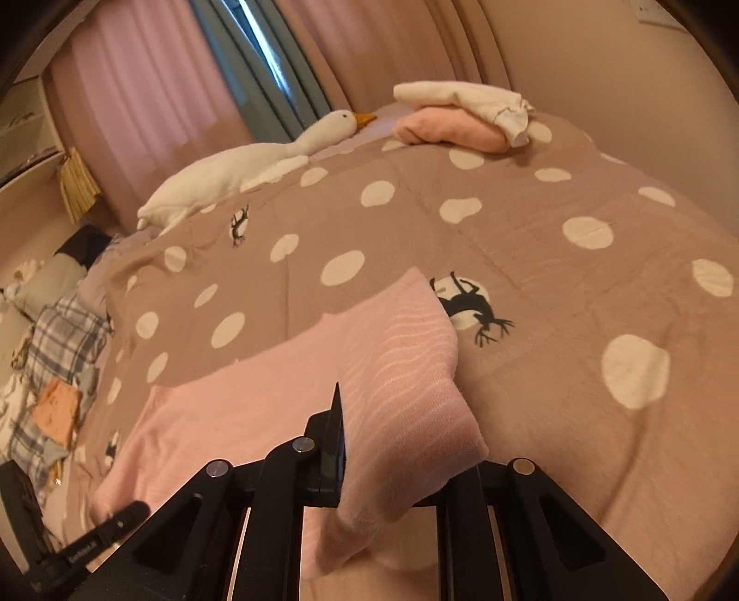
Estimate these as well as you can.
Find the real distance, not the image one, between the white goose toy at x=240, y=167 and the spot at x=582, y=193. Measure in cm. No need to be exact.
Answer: about 82 centimeters
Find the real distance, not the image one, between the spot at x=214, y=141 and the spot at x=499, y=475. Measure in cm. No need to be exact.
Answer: about 156 centimeters
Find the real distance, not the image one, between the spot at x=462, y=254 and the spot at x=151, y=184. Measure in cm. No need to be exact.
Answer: about 168 centimeters
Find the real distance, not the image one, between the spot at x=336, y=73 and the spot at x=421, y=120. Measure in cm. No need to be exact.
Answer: about 87 centimeters
